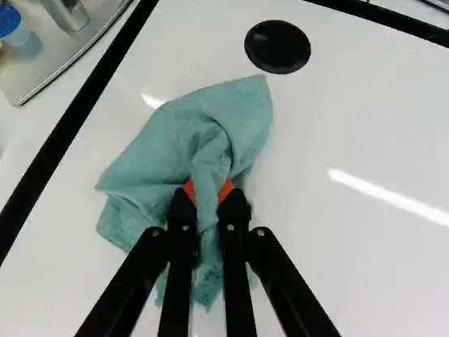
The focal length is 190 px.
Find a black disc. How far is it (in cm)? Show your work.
Pixel: (277, 45)
Endpoints: (244, 47), (310, 47)
Size in the image = 310 - 244 = 66 px
Real size ≈ 8.9 cm
Depth = focal length · real size / size in the image = 190 · 8.9 / 66 = 25.6 cm
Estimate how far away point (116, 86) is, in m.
0.246
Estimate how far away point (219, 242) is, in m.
0.123
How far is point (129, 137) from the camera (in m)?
0.228
